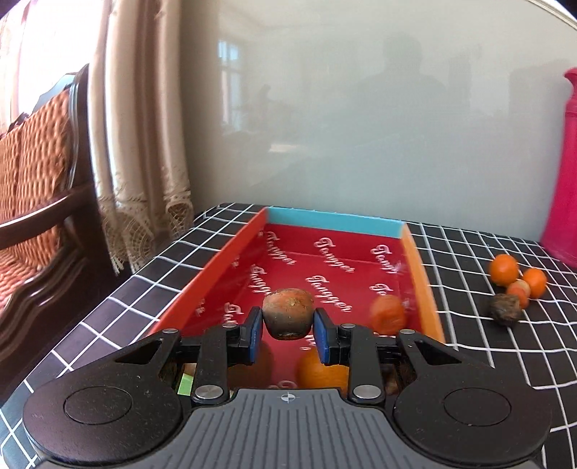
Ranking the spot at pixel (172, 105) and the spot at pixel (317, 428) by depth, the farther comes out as the spot at pixel (172, 105).
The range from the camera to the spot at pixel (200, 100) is 20 in.
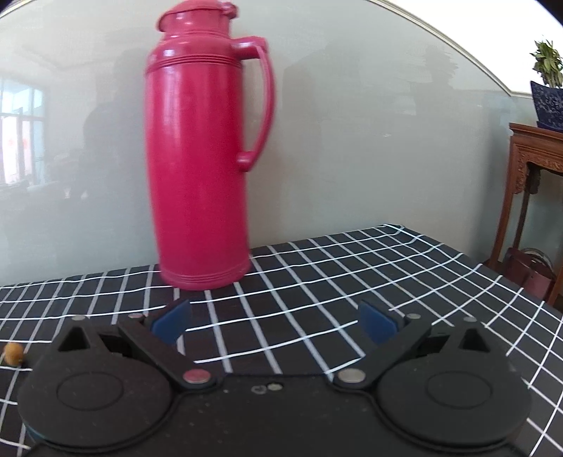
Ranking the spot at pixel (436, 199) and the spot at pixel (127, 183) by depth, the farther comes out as the spot at pixel (436, 199).
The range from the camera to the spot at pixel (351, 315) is 11 in.
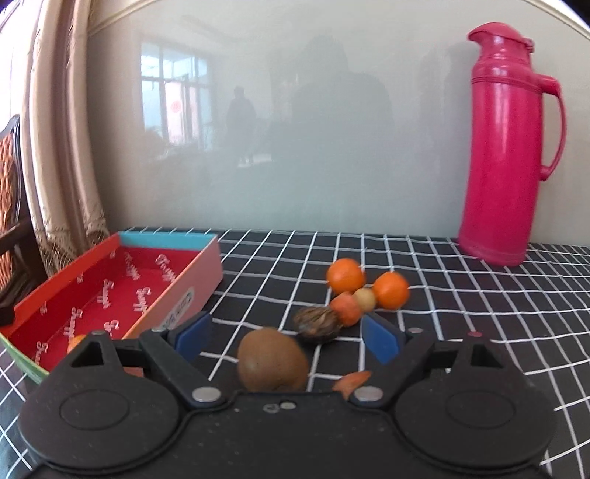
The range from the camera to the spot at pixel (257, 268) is 14 in.
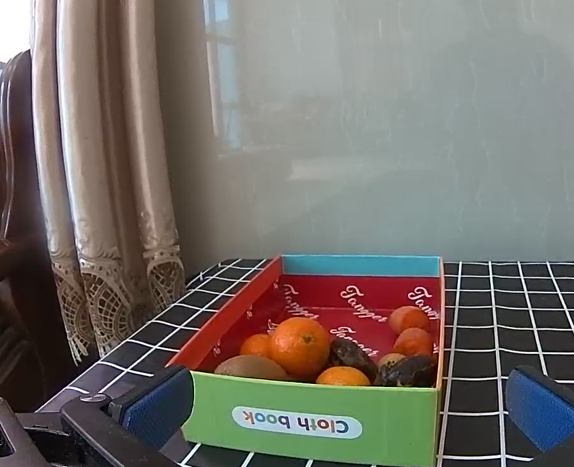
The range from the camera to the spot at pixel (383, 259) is 18 in.
